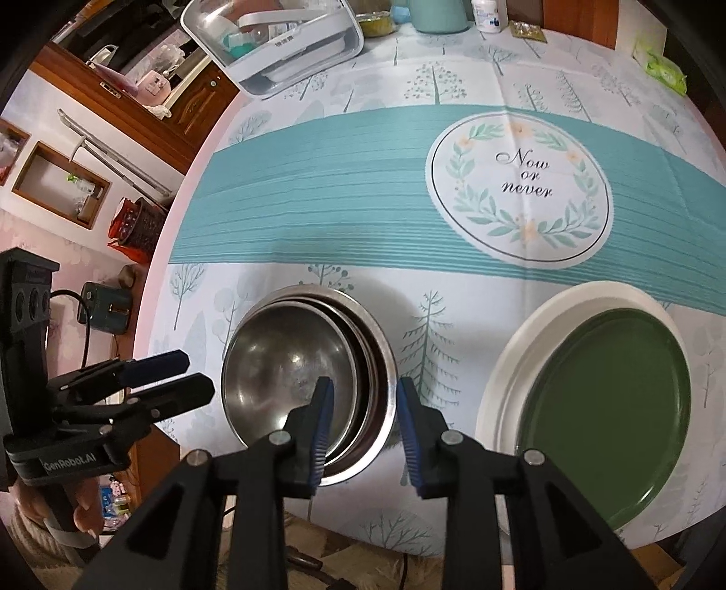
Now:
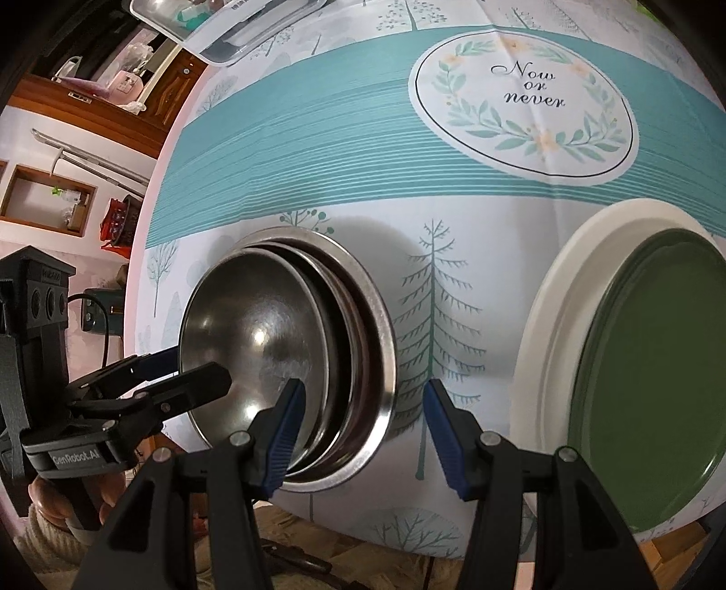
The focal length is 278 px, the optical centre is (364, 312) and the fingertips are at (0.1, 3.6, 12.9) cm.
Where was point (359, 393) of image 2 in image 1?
[370, 415]
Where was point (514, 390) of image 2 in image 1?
[478, 419]
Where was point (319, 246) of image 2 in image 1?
[346, 305]
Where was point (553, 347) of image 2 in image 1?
[509, 391]
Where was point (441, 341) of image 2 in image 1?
[428, 382]
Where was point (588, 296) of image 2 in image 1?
[542, 355]
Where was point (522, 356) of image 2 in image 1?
[486, 396]
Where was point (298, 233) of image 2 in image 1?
[332, 293]
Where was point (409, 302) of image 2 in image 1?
[407, 351]
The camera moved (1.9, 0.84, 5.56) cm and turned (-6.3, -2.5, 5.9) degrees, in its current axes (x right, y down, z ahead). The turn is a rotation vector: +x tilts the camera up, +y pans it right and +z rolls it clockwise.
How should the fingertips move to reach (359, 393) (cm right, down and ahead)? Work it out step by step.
In image 1: (370, 415)
Lens distortion: small
With the camera's turn undone = (370, 415) rotated by (6.3, 2.5, -5.9) degrees = (390, 380)
Parallax in x = 390 - 359 = 31 px
Pixels from centre = 390 - 364 = 26 px
Depth = (focal length · move right - pixels from centre · move ahead) / parallax = (278 · 1.9 - 26 · 5.56) / 31 = (528.2 - 144.56) / 31 = 383.64 / 31 = 12.4 cm
Right of the camera = (x - centre x) · depth / focal length = (359 - 364) · 12.4 / 278 = -0.2 cm
Down from the camera = (y - centre y) · depth / focal length = (393 - 312) · 12.4 / 278 = 3.6 cm
From the fingertips = (right, down, depth) - fingertips = (-0.2, 3.6, 12.4) - (0.1, 3.6, 12.9) = (-0.3, 0.0, -0.5) cm
Between the fingers? yes
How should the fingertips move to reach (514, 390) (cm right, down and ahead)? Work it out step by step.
In image 1: (478, 419)
Lens distortion: noticeable, but triangulation still works here
With the camera's turn undone = (478, 419) rotated by (6.3, 2.5, -5.9) degrees = (497, 374)
Parallax in x = 497 - 514 = -17 px
Pixels from centre = 497 - 364 = 133 px
Depth = (focal length · move right - pixels from centre · move ahead) / parallax = (278 · 1.9 - 133 · 5.56) / (-17) = (528.2 - 739.48) / (-17) = -211.28 / (-17) = 12.4 cm
Right of the camera ≈ 7.8 cm
Down from the camera ≈ 4.0 cm
From the fingertips = (right, down, depth) - fingertips = (7.8, 4.0, 12.4) - (0.1, 3.6, 12.9) = (7.7, 0.4, -0.5) cm
Between the fingers? no
